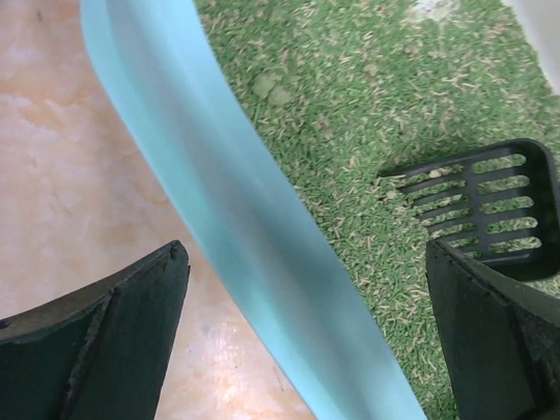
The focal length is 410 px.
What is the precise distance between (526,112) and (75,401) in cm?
37.1

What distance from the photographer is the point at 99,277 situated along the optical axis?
276mm

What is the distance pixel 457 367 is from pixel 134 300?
93mm

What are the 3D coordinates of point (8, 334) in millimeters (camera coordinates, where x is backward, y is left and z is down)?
(-73, 47, 21)

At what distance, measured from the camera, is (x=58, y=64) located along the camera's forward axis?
10.71 inches

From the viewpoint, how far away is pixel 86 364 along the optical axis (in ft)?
0.277

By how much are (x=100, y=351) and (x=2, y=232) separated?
8.86 inches

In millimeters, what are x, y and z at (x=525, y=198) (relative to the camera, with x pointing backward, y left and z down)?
(-285, -180, -8)

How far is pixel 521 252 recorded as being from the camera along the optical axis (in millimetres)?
286

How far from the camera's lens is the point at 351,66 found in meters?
0.286

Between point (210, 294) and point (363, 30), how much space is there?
22.1 cm

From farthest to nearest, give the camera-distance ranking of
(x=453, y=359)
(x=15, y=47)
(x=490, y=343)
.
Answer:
(x=15, y=47)
(x=453, y=359)
(x=490, y=343)

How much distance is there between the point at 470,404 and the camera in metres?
0.107

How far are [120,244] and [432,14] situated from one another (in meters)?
0.288

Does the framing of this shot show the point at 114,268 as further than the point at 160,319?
Yes

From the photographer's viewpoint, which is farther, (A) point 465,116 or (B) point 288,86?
(A) point 465,116

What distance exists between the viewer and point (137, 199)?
0.918ft

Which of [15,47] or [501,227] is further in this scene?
[501,227]

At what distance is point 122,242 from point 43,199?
57 mm

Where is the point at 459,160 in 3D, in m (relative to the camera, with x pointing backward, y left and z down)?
(-0.271, -0.124, -0.034)

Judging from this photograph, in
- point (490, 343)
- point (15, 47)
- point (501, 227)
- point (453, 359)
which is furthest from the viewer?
point (501, 227)

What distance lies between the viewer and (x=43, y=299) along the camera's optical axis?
27.0 centimetres

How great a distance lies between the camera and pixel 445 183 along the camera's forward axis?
0.292 metres
